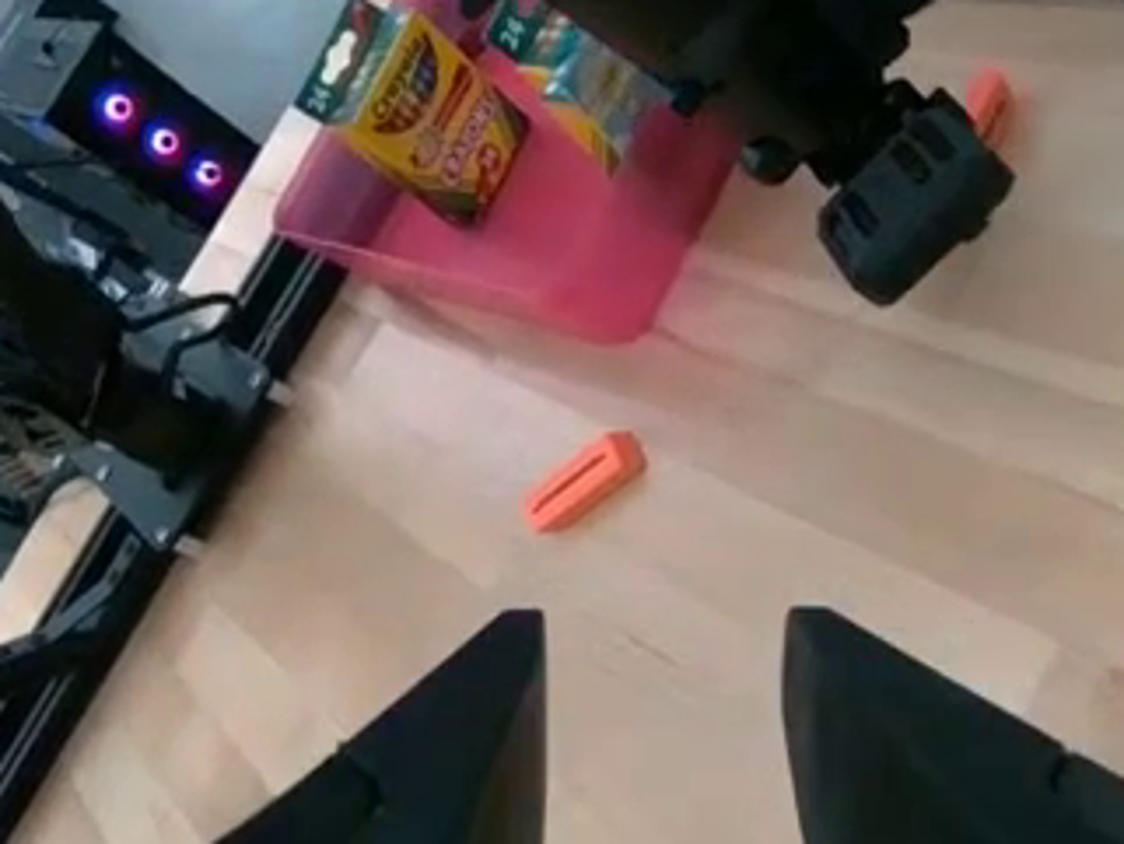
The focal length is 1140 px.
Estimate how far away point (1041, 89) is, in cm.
44.7
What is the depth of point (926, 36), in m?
0.494
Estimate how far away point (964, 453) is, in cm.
40.6
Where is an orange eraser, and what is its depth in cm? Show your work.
Position in the image: (600, 471)
Edges: (530, 524), (636, 443)
Apparent span = sqrt((636 - 530)^2 + (524 - 443)^2) = 133 px
Physical span ≈ 5.9 cm
Depth = focal length * physical span / apparent span = 1140 * 5.9 / 133 = 50.6 cm
